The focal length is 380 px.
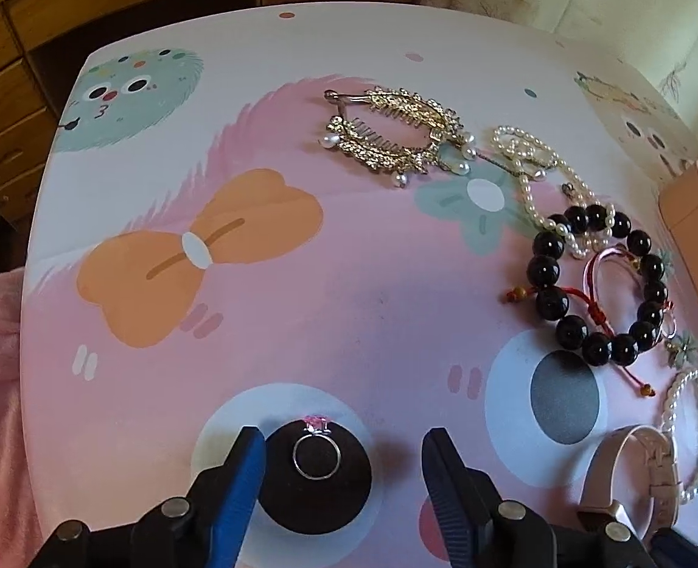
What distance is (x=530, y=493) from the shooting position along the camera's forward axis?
11.9cm

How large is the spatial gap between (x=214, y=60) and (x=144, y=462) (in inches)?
9.47

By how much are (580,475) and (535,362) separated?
0.181ft

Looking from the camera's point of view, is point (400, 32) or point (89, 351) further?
point (400, 32)

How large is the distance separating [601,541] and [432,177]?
6.50 inches

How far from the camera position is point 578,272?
0.546 ft

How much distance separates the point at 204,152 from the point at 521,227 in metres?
0.162

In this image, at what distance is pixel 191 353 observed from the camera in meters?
0.129

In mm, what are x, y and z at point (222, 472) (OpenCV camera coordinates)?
(-33, 48, 84)

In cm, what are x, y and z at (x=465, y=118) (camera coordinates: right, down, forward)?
(7.0, -10.2, 20.5)

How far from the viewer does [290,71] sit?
0.683 ft

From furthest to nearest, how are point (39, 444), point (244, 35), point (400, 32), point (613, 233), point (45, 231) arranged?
point (400, 32) → point (244, 35) → point (613, 233) → point (45, 231) → point (39, 444)

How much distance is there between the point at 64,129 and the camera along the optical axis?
0.177 m

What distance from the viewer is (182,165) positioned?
0.167m

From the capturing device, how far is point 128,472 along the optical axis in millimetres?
107

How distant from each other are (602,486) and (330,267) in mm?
144

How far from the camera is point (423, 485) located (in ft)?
0.386

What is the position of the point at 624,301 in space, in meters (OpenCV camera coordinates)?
(0.150, 0.003, 0.164)

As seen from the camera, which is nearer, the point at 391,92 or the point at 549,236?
the point at 549,236

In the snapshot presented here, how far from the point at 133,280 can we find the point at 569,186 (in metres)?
0.233

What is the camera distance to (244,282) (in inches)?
5.65

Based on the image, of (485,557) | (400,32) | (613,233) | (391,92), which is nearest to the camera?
(485,557)

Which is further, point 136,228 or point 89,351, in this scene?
point 136,228
